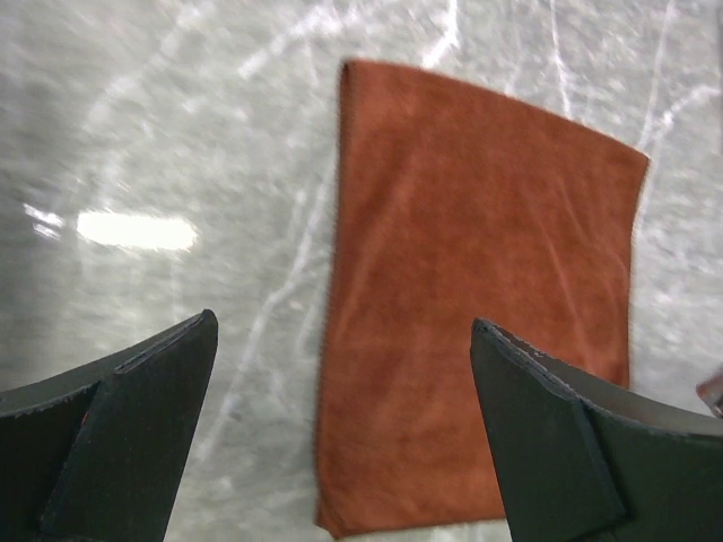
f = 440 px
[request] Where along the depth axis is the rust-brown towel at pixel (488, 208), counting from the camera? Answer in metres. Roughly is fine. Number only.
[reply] 0.35
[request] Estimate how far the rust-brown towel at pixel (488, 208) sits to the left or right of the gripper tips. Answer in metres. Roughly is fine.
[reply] right by 0.11
